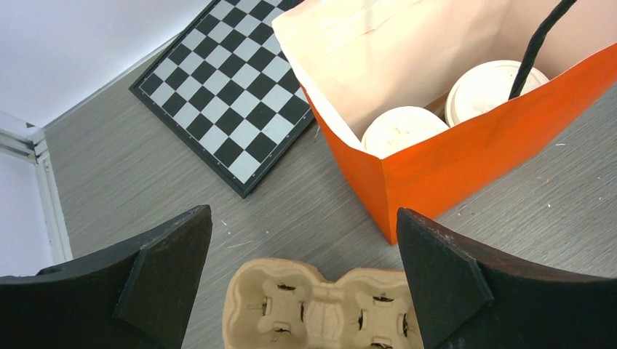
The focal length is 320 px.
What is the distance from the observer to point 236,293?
32.9 centimetres

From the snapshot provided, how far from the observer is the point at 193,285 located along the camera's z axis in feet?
0.419

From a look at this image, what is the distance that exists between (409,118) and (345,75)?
3.42 inches

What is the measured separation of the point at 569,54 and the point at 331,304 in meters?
0.302

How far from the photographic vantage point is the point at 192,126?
0.482 meters

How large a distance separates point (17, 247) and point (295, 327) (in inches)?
19.03

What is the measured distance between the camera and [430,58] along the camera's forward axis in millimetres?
292

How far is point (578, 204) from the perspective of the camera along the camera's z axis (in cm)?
34.2

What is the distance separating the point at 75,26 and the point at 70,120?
171 mm

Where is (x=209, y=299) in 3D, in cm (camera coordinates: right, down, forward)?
(-12.9, 16.2, 41.0)

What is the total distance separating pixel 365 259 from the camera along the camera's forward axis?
1.245 feet

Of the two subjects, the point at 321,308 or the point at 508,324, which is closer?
the point at 508,324

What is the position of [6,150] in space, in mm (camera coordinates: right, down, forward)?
(-567, -48, 584)

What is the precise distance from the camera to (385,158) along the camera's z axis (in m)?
0.133

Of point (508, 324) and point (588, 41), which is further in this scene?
point (588, 41)

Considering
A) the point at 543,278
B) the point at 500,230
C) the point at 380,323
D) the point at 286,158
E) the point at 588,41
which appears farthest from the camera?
the point at 286,158

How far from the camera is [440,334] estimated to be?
10.2 centimetres
